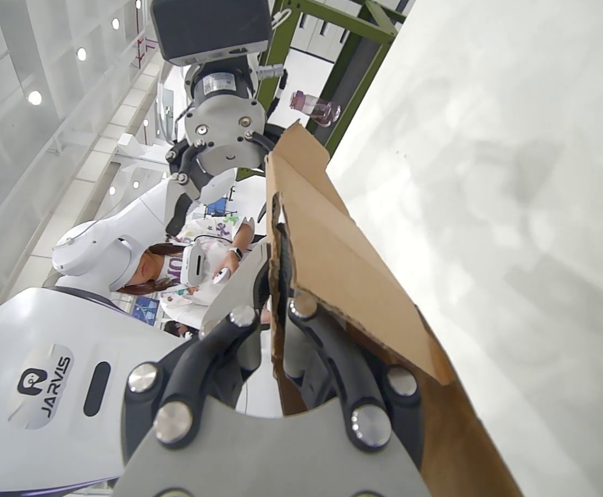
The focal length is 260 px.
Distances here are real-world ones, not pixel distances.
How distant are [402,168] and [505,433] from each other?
341 mm

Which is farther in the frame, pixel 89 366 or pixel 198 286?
pixel 198 286

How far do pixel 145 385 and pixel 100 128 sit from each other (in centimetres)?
707.3

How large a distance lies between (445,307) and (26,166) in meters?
5.955

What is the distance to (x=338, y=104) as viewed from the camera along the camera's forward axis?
1.062 metres

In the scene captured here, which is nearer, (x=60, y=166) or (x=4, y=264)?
(x=4, y=264)

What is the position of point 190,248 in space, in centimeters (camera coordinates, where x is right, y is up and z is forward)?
(-42.1, 0.0, 94.8)

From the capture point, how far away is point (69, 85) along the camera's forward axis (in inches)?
162.99

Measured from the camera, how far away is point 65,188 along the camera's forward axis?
4329 mm

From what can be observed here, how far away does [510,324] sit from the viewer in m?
0.242

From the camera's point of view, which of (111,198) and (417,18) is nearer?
(417,18)

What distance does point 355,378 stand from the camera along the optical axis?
0.066 metres

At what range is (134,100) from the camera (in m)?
5.357

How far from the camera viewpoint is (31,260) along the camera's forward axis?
372.7 centimetres

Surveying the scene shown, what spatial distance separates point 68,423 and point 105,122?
6942 mm

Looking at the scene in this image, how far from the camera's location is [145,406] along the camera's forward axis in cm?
6.2

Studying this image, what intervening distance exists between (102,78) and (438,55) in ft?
22.880

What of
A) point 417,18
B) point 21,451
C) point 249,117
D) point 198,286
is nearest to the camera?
point 249,117

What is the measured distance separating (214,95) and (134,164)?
20.228 feet

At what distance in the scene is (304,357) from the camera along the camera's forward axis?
8.5 centimetres

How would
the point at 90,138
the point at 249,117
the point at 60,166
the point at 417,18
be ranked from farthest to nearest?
the point at 90,138 > the point at 60,166 > the point at 417,18 > the point at 249,117

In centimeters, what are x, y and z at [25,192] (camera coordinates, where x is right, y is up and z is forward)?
(-454.8, 91.6, 372.2)

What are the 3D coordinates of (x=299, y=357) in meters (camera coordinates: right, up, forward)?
(-0.001, -0.036, 0.086)
